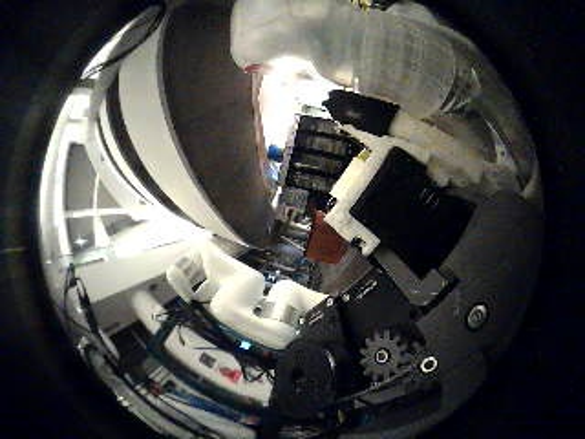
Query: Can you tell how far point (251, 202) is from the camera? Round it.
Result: Point (251, 202) sits about 3.26 m away.
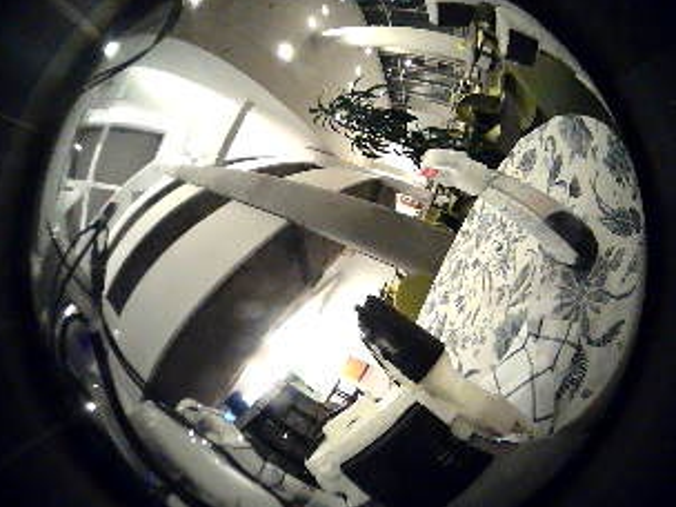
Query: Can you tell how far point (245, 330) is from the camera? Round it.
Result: Point (245, 330) sits about 2.20 m away.
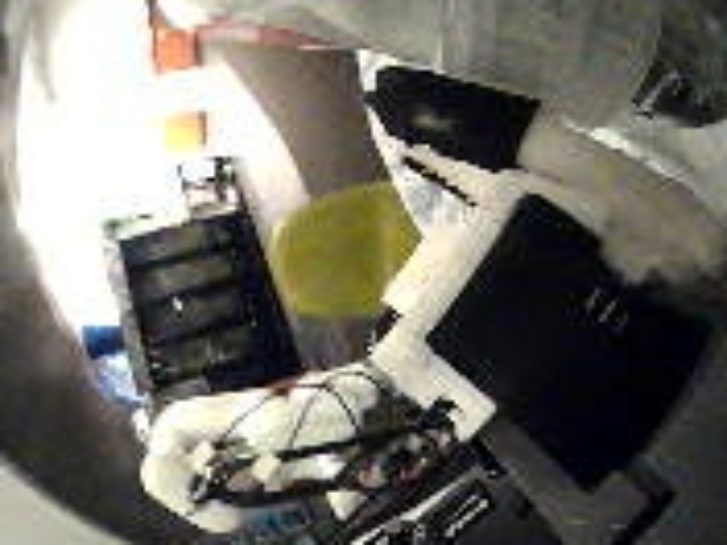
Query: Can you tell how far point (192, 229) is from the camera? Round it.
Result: Point (192, 229) sits about 3.52 m away.
